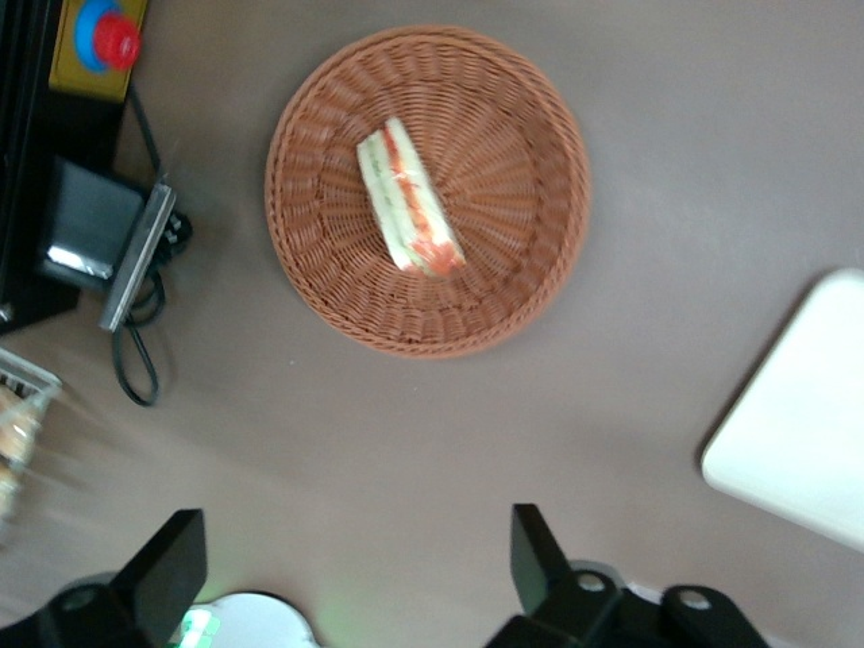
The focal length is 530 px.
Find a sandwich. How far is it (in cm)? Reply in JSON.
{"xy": [407, 200], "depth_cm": 43.1}
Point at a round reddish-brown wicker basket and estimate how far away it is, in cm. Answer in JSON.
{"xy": [525, 164], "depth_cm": 50.0}
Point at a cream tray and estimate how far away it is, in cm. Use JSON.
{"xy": [809, 417], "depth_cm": 57.5}
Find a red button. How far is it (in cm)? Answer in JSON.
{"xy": [119, 42], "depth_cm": 43.0}
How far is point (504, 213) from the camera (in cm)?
51.6
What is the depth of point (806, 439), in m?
0.58
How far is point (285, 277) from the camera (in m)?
0.56
